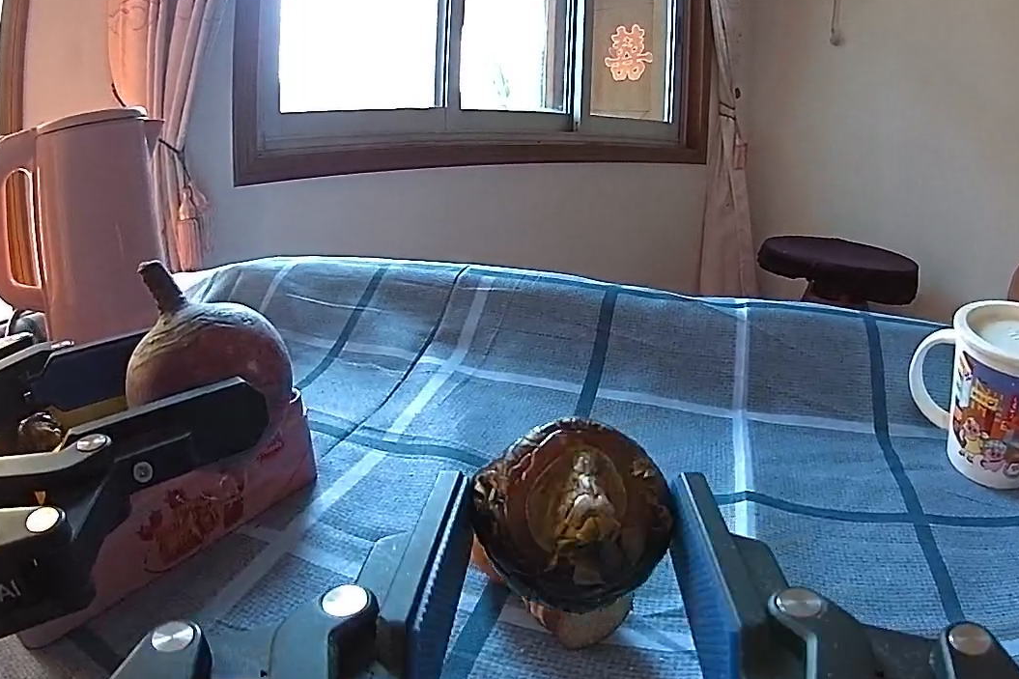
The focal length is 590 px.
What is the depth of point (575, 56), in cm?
180.9
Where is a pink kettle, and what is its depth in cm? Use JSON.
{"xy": [84, 163], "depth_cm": 36.8}
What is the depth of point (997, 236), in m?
1.818
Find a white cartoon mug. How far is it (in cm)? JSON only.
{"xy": [1018, 363], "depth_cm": 25.9}
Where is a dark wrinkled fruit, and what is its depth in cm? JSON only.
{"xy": [572, 512], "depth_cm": 10.4}
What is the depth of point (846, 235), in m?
2.266
